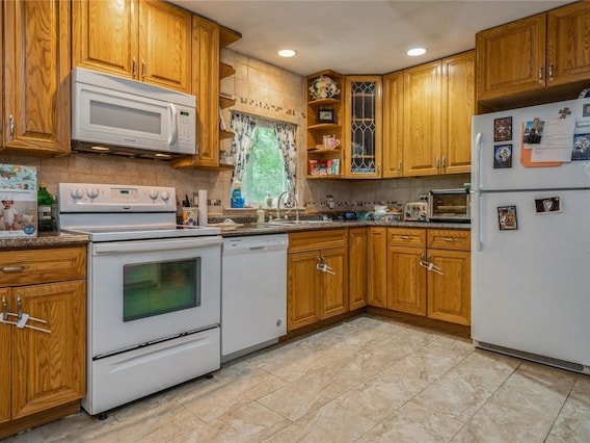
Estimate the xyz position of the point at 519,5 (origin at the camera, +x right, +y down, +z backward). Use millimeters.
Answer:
(1512, -1449, -2647)

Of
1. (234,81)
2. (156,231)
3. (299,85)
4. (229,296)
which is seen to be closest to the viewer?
(156,231)

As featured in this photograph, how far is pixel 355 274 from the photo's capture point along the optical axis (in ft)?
11.5

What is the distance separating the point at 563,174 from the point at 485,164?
0.46 m

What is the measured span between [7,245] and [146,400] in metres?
1.03

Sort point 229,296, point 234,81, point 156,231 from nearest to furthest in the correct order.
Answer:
point 156,231
point 229,296
point 234,81

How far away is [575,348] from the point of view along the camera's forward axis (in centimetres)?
241

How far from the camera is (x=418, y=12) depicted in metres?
2.73

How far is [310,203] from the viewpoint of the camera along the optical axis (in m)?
4.06

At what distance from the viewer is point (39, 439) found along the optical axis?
1713mm

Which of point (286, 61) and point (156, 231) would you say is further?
point (286, 61)

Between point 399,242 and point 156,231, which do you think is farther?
point 399,242

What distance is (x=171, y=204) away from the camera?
2.76m

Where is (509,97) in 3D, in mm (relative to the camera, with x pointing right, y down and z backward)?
(1588, -920, -2915)

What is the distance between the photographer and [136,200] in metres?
2.59

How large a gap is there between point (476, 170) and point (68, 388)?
9.12 feet

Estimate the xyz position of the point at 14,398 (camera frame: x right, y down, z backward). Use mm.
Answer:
(-1207, 761, -1674)

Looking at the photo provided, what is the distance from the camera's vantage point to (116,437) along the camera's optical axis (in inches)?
68.3

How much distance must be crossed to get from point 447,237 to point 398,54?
1663 millimetres

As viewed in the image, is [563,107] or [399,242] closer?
[563,107]

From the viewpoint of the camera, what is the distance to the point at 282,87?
3.78 m

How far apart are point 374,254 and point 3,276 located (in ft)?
9.05

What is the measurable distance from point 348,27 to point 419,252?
6.07 feet
